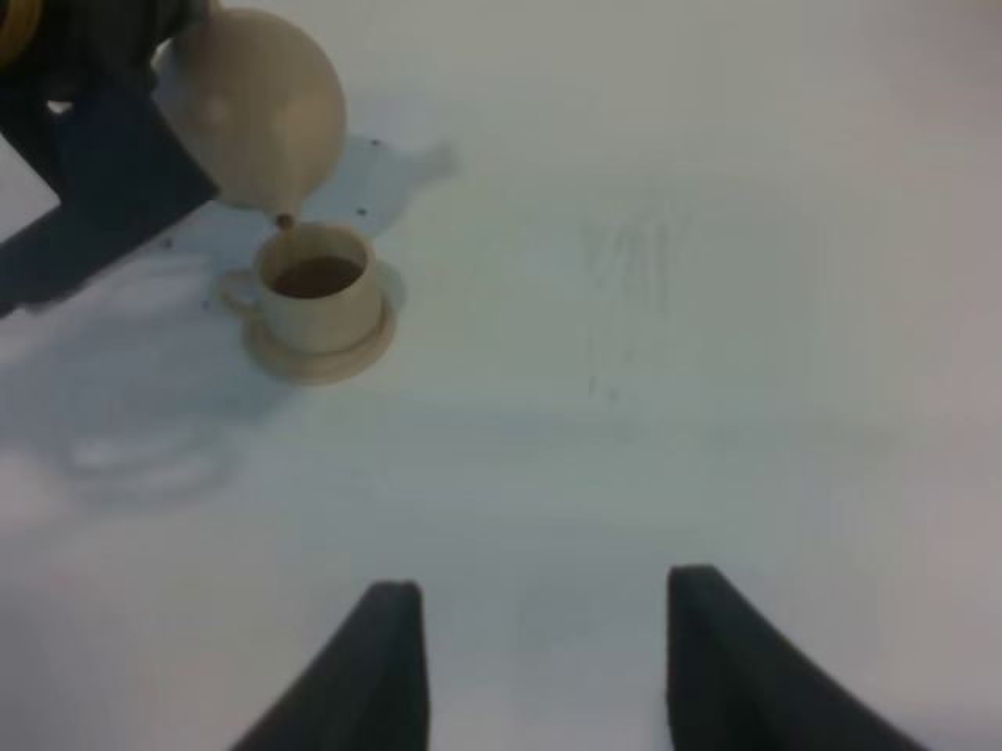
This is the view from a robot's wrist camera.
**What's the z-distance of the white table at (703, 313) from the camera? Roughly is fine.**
47cm

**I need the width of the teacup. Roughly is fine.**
6cm

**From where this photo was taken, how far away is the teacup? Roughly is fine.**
44cm

